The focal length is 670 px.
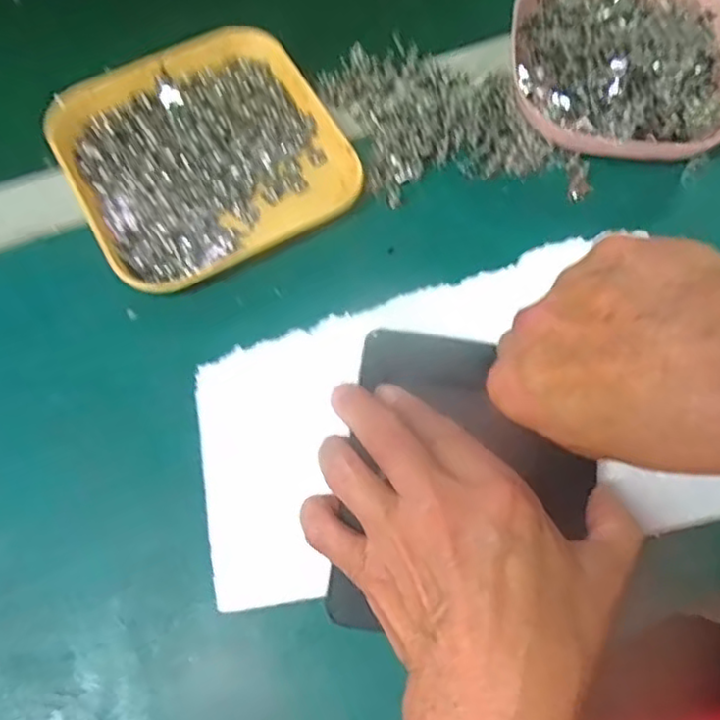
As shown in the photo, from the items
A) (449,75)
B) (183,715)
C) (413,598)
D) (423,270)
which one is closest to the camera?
(413,598)

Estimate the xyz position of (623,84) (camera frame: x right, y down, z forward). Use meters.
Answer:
(0.149, -0.156, 0.382)

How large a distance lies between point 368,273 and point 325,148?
0.269 feet

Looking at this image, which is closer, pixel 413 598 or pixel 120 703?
pixel 413 598

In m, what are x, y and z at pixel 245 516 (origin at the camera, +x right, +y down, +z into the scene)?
(-0.051, 0.070, 0.301)

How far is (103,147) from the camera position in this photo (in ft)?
1.266

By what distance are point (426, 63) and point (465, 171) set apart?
3.19 inches

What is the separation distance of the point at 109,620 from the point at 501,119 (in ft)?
1.112

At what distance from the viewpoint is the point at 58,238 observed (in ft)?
1.230

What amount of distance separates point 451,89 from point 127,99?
19.4cm

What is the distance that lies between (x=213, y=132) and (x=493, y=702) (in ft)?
1.061

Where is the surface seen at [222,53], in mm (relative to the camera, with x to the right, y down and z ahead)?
(-84, -187, 412)

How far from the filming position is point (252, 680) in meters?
0.292

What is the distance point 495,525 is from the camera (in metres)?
0.244

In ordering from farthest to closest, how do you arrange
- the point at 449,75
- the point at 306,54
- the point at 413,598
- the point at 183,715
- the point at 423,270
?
the point at 306,54, the point at 449,75, the point at 423,270, the point at 183,715, the point at 413,598

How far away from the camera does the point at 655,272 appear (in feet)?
0.712

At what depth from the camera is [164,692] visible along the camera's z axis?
0.958 feet

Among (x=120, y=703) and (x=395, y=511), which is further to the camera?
(x=120, y=703)

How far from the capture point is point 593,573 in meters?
0.258

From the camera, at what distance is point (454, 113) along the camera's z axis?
0.400 meters

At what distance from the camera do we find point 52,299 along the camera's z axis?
1.188ft

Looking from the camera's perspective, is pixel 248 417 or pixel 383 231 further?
pixel 383 231

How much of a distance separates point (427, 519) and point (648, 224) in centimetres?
24.6
